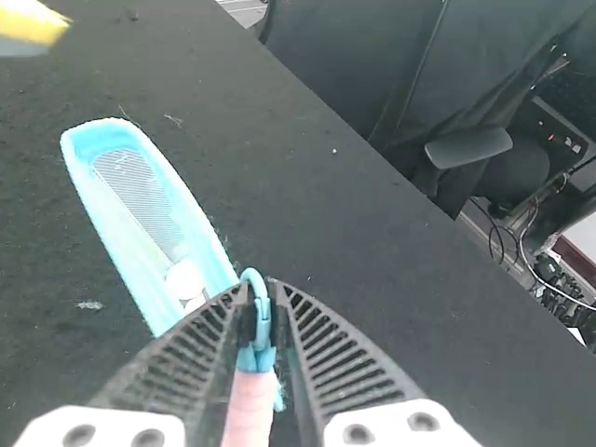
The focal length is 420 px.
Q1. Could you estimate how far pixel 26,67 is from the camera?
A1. Depth: 0.423 m.

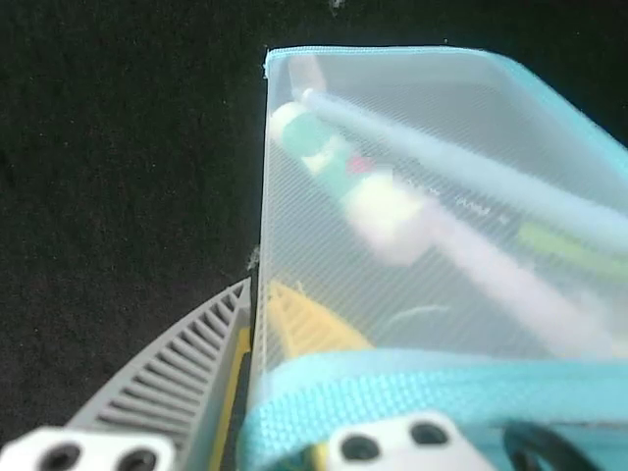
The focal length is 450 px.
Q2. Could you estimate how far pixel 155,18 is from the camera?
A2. Depth: 0.233 m.

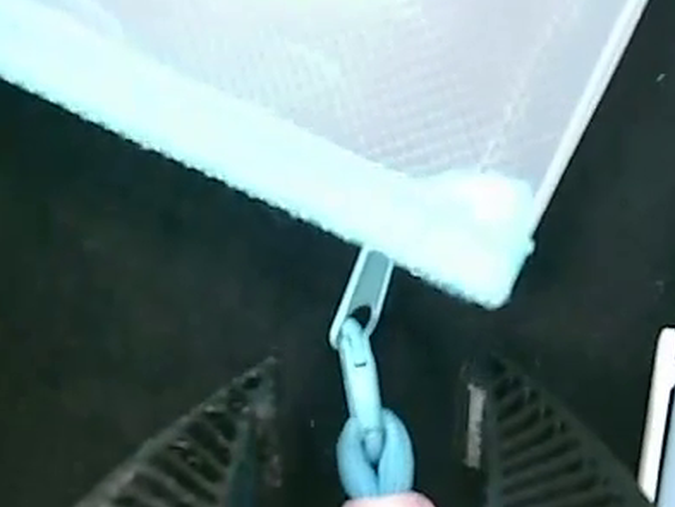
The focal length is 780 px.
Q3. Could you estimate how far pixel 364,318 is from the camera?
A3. Depth: 0.134 m.

